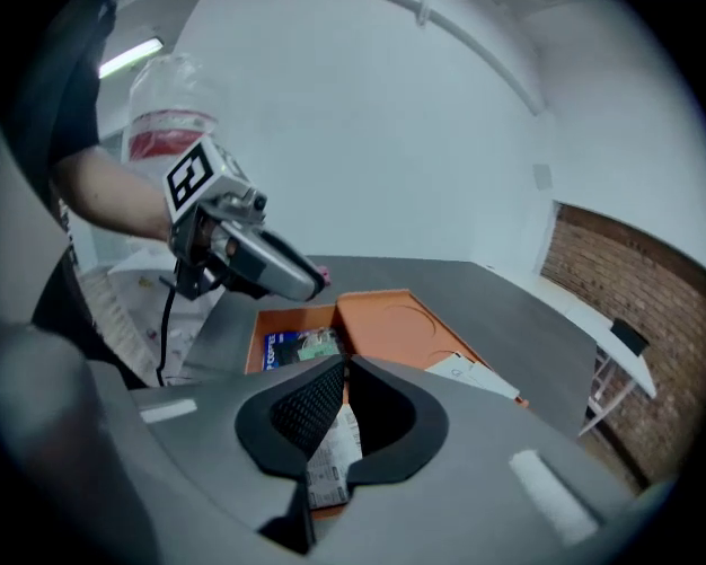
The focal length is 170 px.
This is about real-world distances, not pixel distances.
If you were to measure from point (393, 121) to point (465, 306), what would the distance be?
2.281 ft

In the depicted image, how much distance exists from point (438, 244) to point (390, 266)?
34.8 centimetres

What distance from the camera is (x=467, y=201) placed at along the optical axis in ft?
2.384

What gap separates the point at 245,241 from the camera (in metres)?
0.124

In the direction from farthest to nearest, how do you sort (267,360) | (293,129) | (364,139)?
(364,139), (293,129), (267,360)

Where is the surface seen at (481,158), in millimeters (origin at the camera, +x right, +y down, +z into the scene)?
(668, -633, 636)

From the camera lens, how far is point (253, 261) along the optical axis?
12.8cm

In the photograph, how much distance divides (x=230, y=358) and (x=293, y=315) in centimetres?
11.5

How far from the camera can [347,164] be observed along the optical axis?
0.530 meters

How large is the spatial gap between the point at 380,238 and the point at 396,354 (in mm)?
588

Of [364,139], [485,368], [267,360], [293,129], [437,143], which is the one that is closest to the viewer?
[485,368]

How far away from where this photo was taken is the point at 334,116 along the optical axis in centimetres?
43.7

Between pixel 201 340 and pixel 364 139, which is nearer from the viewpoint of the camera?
pixel 201 340

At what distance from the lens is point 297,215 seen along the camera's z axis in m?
0.572

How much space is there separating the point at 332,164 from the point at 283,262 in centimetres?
54.7

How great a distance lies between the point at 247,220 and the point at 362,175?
0.537 meters

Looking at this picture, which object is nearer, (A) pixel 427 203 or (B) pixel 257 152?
(B) pixel 257 152

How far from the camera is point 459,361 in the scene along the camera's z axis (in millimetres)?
166

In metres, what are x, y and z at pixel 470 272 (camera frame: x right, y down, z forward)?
(0.559, -0.044, 0.720)

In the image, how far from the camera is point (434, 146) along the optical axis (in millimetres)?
564

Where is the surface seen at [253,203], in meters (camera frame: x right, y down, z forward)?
(-0.112, -0.088, 0.163)

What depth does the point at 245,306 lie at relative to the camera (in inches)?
12.44

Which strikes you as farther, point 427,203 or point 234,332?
point 427,203
